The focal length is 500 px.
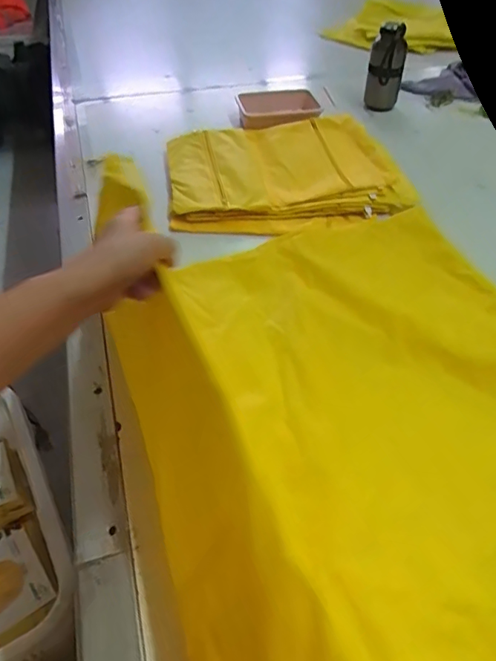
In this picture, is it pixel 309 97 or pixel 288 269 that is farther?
pixel 309 97

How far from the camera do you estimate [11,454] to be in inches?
47.47

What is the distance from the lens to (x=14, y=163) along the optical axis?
2.421 m

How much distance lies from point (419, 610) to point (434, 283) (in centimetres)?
42.3

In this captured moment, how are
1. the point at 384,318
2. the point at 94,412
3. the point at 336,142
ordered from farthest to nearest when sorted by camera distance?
the point at 336,142 → the point at 384,318 → the point at 94,412

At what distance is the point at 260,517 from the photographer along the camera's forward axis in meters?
0.297

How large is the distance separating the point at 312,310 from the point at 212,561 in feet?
1.239

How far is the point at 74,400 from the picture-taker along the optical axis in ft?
1.878

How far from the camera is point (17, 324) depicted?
36.2 cm

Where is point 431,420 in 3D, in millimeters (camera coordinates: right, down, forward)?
(199, 98, 545)

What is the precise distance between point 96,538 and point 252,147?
2.565ft

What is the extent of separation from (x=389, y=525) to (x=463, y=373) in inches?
8.37

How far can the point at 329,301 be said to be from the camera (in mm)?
667

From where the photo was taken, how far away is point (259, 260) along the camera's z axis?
74.0 cm

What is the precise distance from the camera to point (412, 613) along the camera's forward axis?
0.421m

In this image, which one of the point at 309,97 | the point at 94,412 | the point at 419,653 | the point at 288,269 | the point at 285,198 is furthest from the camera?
the point at 309,97

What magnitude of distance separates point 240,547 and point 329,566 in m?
0.160

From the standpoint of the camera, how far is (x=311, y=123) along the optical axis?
1039 millimetres

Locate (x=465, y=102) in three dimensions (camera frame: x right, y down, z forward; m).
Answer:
(0.517, -0.542, 1.193)

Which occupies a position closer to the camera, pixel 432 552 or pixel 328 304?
pixel 432 552

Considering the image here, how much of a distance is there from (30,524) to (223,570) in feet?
2.823

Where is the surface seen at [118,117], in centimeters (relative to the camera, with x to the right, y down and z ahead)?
(-30.2, -49.5, 116.6)

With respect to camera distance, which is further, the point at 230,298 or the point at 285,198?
the point at 285,198
